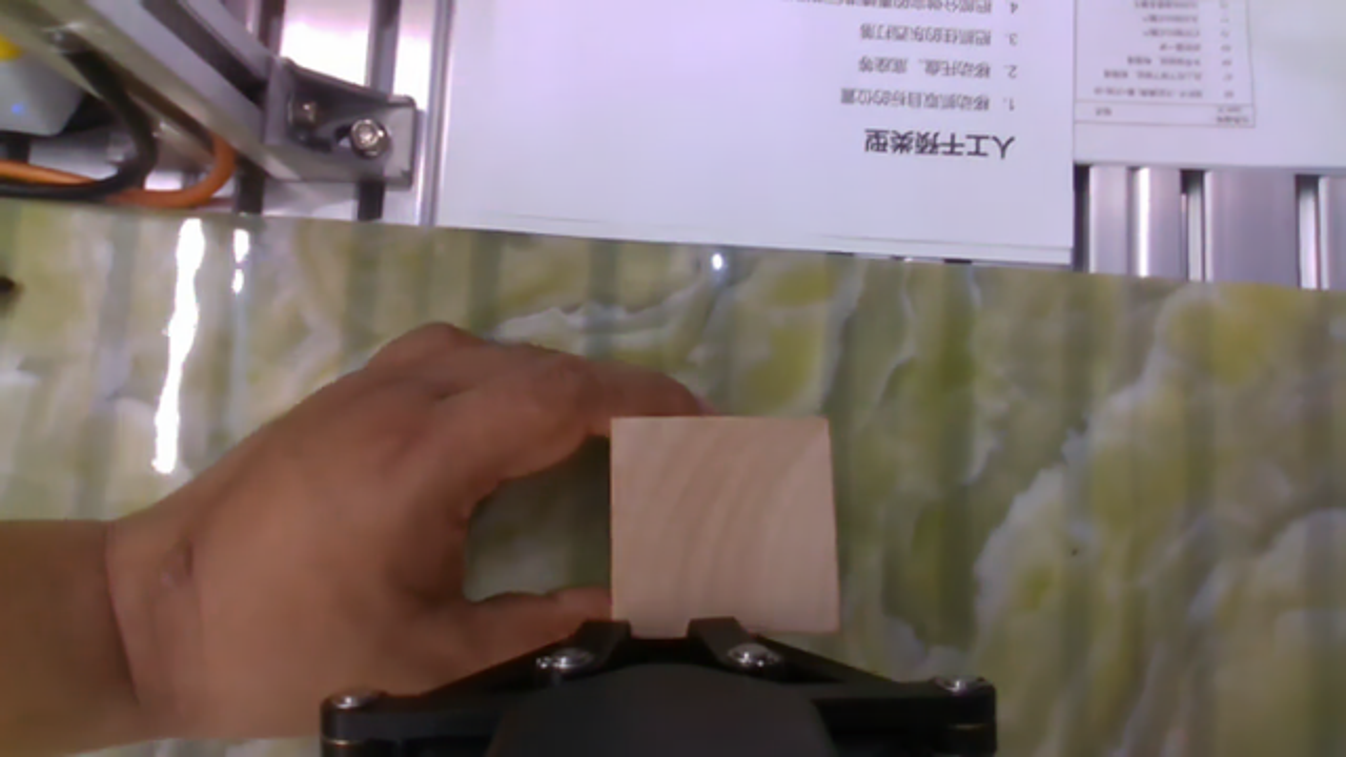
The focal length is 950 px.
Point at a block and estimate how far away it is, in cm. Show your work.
Position in the image: (722, 480)
Opposite edges: (613, 528), (834, 523)
Apparent span = sqrt((834 - 613)^2 + (528 - 523)^2) = 221 px
Physical span ≈ 4.4 cm
Depth = focal length * physical span / apparent span = 950 * 4.4 / 221 = 18.9 cm
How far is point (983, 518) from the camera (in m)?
0.311
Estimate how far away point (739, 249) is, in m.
0.320
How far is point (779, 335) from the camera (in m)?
0.317
